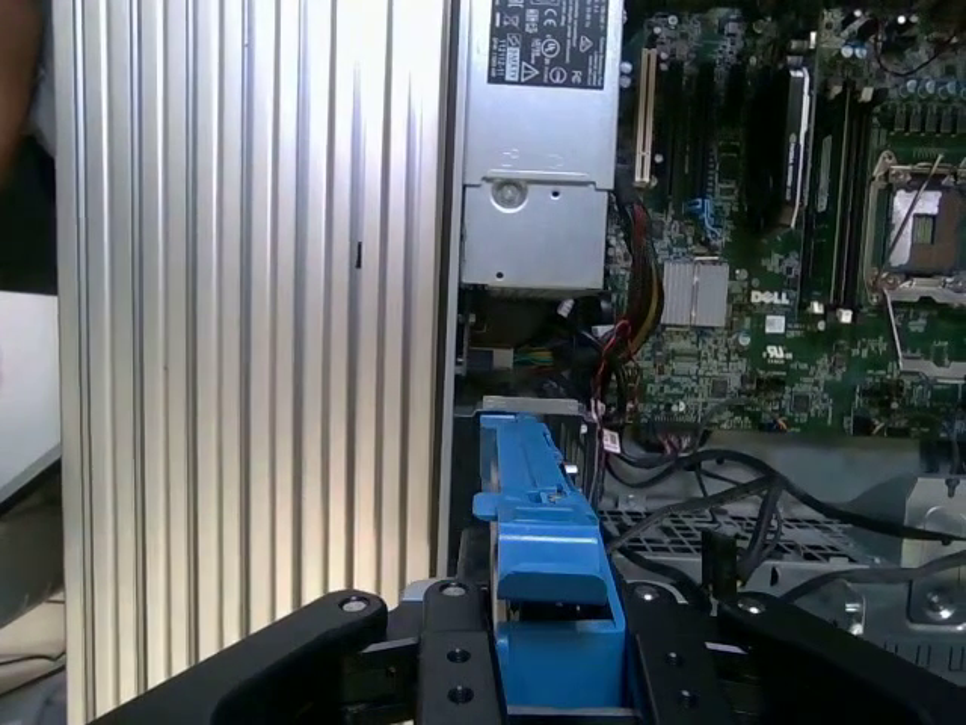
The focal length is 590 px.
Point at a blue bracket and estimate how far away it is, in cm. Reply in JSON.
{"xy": [551, 562], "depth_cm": 10.1}
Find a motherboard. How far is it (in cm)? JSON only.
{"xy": [793, 147], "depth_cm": 32.9}
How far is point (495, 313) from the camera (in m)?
0.32
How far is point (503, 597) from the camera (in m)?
0.10
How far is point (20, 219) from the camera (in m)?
0.54
